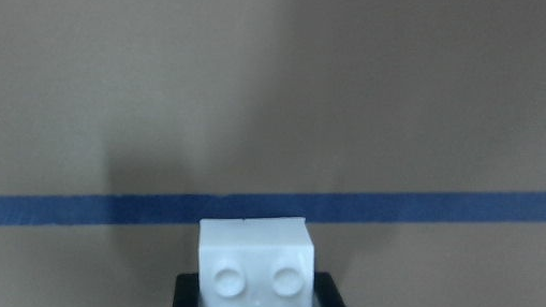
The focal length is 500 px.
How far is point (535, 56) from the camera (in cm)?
16.4
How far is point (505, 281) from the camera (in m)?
0.179
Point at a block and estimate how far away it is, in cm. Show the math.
Pixel: (257, 260)
Opposite edges: (200, 284), (312, 282)
Apparent span = sqrt((312 - 200)**2 + (284 - 282)**2) = 112 px
True span ~ 3.2 cm
Distance from the camera = focal length * true span / apparent span = 500 * 3.2 / 112 = 14.3 cm
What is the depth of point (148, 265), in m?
0.180
